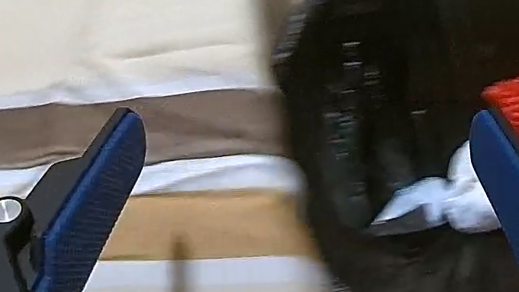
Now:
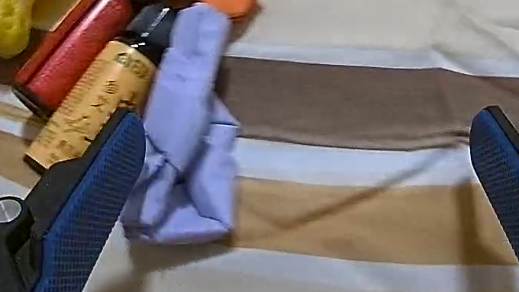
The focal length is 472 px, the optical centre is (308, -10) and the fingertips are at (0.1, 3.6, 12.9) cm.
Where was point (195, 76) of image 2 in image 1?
out of view
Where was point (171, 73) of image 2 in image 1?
out of view
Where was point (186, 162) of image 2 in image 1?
out of view
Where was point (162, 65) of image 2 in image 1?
out of view
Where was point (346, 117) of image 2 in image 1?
[0, 146]
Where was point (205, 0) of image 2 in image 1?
out of view
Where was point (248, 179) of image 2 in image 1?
out of view
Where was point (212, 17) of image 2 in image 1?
out of view
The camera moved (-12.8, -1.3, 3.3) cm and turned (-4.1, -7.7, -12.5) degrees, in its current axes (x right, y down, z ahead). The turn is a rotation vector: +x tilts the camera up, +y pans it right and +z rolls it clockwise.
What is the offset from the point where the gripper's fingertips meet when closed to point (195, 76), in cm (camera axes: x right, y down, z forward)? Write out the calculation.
Match in image 1: out of view, so can't triangulate
Depth ≈ 13.3 cm
Right of the camera = (x − centre x) × depth ÷ focal length = (195 − 308) × 13.3 ÷ 472 = -3.2 cm
Down from the camera = (y − centre y) × depth ÷ focal length = (76 − (-10)) × 13.3 ÷ 472 = 2.4 cm
From the fingertips = (right, down, depth) − fingertips = (-3.2, 2.4, 13.3) − (0.1, 3.6, 12.9) = (-3.3, -1.2, 0.4) cm
If I closed now, would that point be between the fingertips? maybe
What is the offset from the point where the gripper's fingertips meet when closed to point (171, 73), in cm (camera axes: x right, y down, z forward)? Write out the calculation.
Match in image 1: out of view, so can't triangulate
Depth ≈ 13.4 cm
Right of the camera ≈ -4.1 cm
Down from the camera ≈ 2.5 cm
From the fingertips = (right, down, depth) − fingertips = (-4.1, 2.5, 13.4) − (0.1, 3.6, 12.9) = (-4.2, -1.1, 0.5) cm
If I closed now, would that point be between the fingertips? maybe
